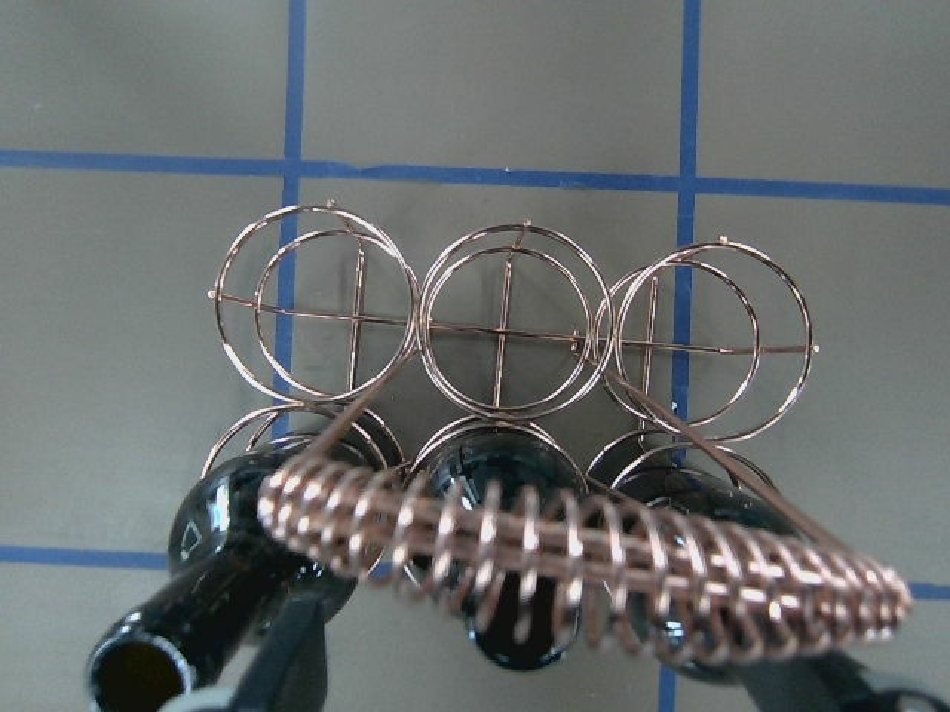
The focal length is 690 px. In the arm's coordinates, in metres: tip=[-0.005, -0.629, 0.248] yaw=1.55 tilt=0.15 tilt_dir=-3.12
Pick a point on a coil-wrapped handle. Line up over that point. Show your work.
Coil-wrapped handle: pixel (595, 571)
Going straight down, the gripper lands at: (503, 475)
Gap right in the picture ≈ 0.005 m
Gap up in the picture ≈ 0.025 m (measured in the arm's xy plane; from this camera angle, the point appears below the landing spot)
Picture right, in the arm's axes = (cos(yaw), sin(yaw)) = (cos(1.55), sin(1.55)) = (0.021, 1.000)
Picture up, in the arm's axes = (-sin(yaw), cos(yaw)) = (-1.000, 0.021)
Move = gap right · picture right + gap up · picture up = 0.005 · (0.021, 1.000) + 0.025 · (-1.000, 0.021) = (-0.025, 0.006) m
New position = tip + move = (-0.005, -0.629) + (-0.025, 0.006) = (-0.030, -0.623) m
Length of the move = √((-0.025)² + 0.006²) = 0.026 m
Lined up to begin with (within 0.02 m)? 0.026 ≥ 0.02, so no
